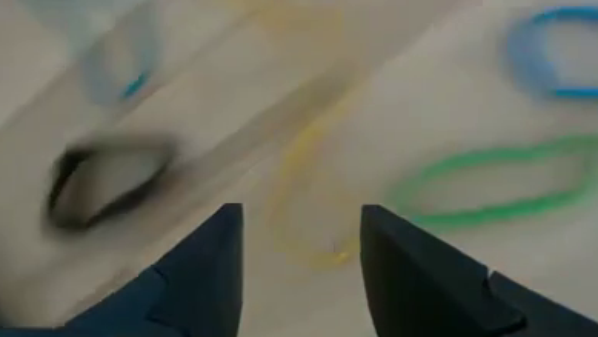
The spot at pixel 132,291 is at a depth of 6.5 cm.
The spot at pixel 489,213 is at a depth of 19.1 cm.
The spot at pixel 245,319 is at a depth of 19.0 cm.
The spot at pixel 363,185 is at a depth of 19.0 cm.
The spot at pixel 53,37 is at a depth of 18.6 cm.
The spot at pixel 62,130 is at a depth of 18.7 cm.
